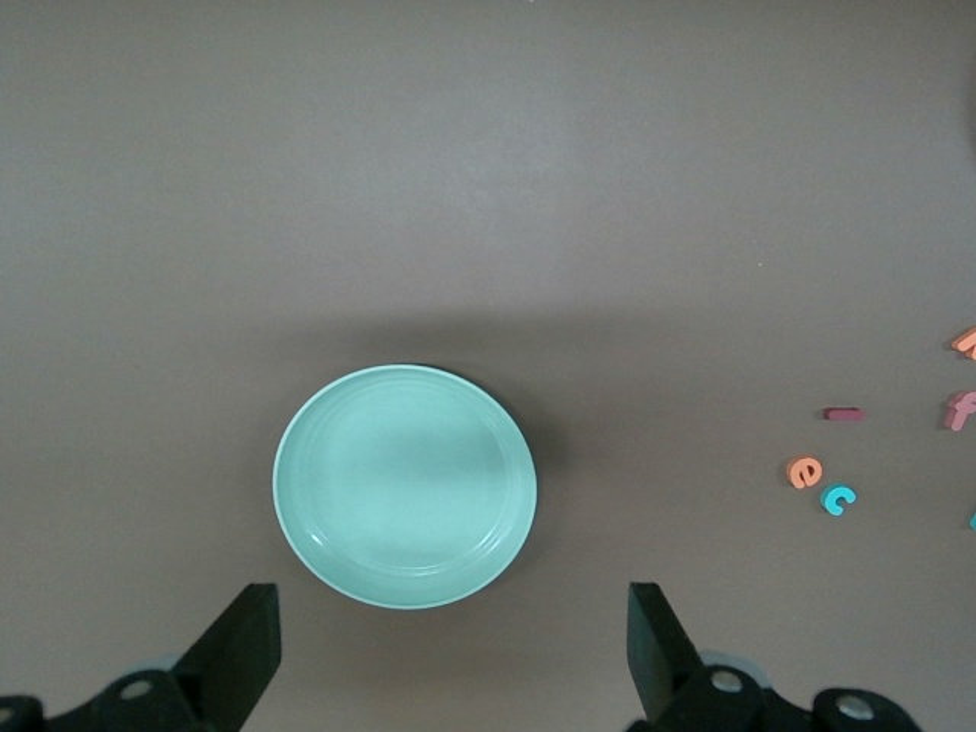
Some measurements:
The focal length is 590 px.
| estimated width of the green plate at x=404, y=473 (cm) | 19.6 |
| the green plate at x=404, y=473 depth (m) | 0.459 |
